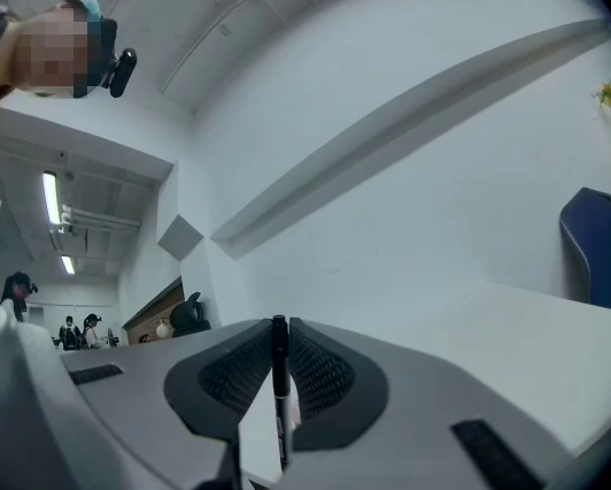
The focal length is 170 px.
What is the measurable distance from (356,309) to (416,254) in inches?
12.51

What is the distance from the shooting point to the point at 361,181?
2.387 feet

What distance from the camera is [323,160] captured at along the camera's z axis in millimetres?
733

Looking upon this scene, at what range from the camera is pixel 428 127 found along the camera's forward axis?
58.7cm

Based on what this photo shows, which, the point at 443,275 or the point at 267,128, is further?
the point at 267,128

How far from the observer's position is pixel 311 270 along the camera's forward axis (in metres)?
0.806

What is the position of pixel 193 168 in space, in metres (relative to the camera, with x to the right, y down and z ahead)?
(-0.863, -0.593, 1.107)

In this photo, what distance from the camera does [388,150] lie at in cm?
67.4

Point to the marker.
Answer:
[280,387]

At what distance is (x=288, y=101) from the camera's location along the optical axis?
76.4 cm

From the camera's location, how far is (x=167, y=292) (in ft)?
4.979

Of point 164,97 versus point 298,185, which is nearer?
point 298,185

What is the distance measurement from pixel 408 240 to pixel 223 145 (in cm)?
124.2

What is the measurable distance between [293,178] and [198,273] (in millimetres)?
804

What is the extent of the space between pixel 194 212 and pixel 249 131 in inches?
24.21

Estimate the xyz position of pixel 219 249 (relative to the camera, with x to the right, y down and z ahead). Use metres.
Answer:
(-0.535, 0.030, 1.007)

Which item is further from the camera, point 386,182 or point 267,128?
point 267,128

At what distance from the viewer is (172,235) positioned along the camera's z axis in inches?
37.19
